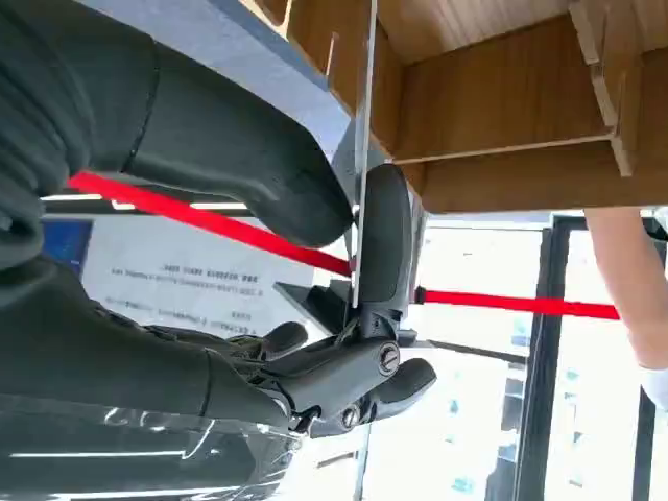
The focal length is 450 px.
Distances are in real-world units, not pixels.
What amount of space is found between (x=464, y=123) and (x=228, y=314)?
11.632 ft

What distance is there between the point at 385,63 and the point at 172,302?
393.7 centimetres

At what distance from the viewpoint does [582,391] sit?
2.877 meters

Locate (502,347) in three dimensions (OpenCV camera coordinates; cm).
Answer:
(125.0, 71.6, 328.0)

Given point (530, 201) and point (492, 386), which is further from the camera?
point (492, 386)

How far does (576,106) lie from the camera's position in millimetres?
180

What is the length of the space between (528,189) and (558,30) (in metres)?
0.069

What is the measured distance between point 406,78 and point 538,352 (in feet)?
10.526

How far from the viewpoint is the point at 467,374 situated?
11.046 feet

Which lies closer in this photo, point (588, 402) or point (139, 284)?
point (588, 402)

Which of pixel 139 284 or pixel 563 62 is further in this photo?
pixel 139 284

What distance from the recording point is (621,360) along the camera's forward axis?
2819mm

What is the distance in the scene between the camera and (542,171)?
0.684ft

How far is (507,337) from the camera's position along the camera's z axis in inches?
128.99

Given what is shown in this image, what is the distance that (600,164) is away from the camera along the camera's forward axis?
0.195 m

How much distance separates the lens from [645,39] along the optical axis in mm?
175

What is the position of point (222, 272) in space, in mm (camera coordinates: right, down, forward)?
(-894, 182, 3698)

